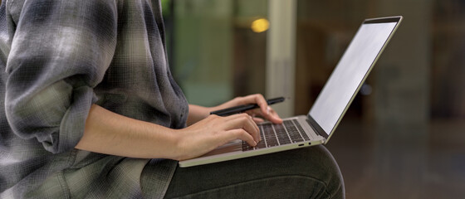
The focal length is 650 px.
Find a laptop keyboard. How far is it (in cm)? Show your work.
Pixel: (278, 134)
Edges: (242, 143), (303, 129)
Size in pixels = sqrt((303 - 242)^2 + (143 - 129)^2) = 63 px
Physical size: about 8.9 cm
Depth = focal length * physical size / size in pixels = 650 * 8.9 / 63 = 91.8 cm
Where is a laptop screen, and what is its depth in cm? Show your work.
Pixel: (351, 72)
Edges: (319, 124), (385, 18)
Size in pixels = sqrt((385 - 319)^2 + (124 - 18)^2) = 125 px
Physical size: about 18.2 cm
Depth = focal length * physical size / size in pixels = 650 * 18.2 / 125 = 94.6 cm
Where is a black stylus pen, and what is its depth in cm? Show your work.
Pixel: (244, 107)
Edges: (210, 114), (285, 99)
Size in pixels = sqrt((285 - 210)^2 + (114 - 99)^2) = 76 px
Physical size: about 12.2 cm
Depth = focal length * physical size / size in pixels = 650 * 12.2 / 76 = 104.3 cm
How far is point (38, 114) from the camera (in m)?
0.714
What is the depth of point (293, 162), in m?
0.831
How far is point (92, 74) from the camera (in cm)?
73.0
